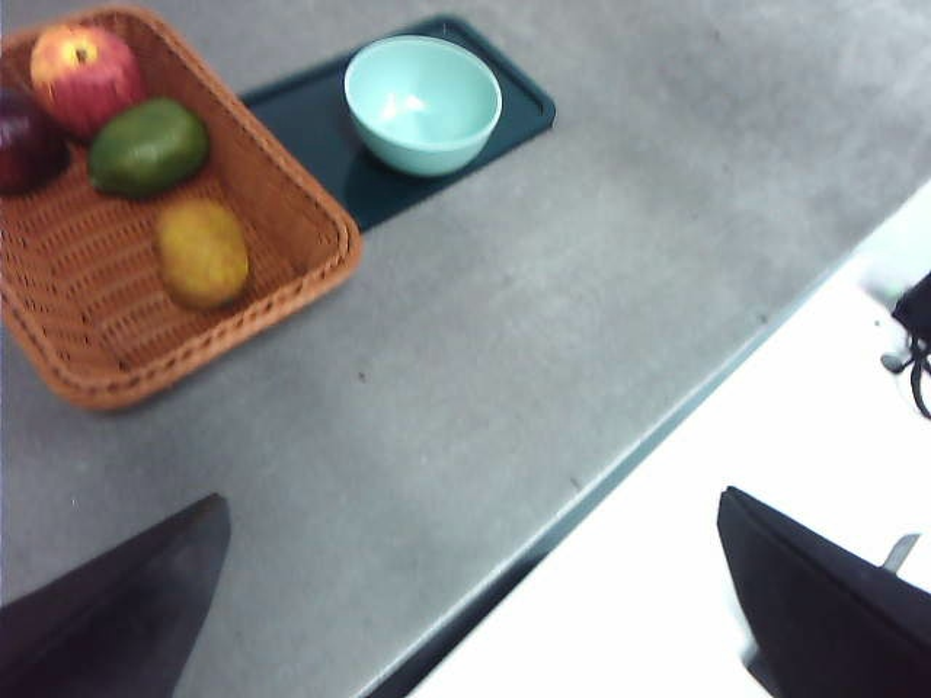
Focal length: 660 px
- Find the depth of the basket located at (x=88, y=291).
- around 433 mm
- What's the along-axis gap between the gripper tips and the golden fruit?
- around 298 mm
- Please say if the golden fruit is on the left or right of the tool.
- left
- Relative to the gripper, how far over to the left or right is the basket?
- 254 mm to the left
